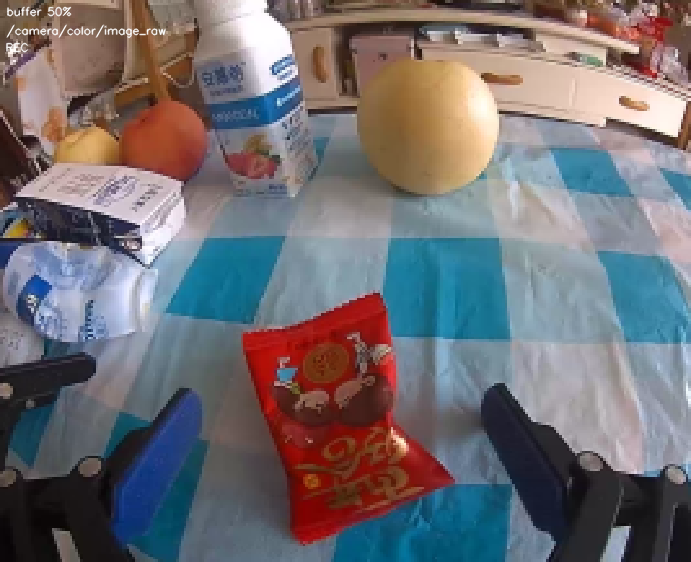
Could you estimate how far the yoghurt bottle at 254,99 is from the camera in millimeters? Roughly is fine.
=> The yoghurt bottle at 254,99 appears at a camera distance of 165 mm.
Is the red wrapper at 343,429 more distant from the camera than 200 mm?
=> no
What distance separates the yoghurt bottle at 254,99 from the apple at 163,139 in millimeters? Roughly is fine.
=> The yoghurt bottle at 254,99 and the apple at 163,139 sit about 103 mm from each other.
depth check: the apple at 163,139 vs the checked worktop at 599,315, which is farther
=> In this photo, of the apple at 163,139 and the checked worktop at 599,315, the more distant one is the apple.
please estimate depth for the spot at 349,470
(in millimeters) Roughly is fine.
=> The spot at 349,470 appears at a camera distance of 89 mm.
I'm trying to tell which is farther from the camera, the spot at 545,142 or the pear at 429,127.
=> Seen from the camera, of the spot at 545,142 and the pear at 429,127 the further one is the spot at 545,142.
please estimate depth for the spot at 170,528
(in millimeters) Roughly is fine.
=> The depth of the spot at 170,528 is 96 mm.
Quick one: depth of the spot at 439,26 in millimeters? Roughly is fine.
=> The spot at 439,26 lies at roughly 958 mm from the camera.
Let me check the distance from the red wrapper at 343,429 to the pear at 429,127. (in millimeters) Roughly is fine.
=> Going straight from the red wrapper at 343,429 to the pear at 429,127 covers 137 mm.
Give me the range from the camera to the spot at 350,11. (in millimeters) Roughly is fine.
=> Along the camera's viewing axis, the spot at 350,11 is 962 mm out.
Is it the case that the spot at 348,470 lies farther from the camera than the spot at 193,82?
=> no
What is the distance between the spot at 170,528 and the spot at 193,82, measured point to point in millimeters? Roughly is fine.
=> The spot at 170,528 and the spot at 193,82 are 1682 mm apart.
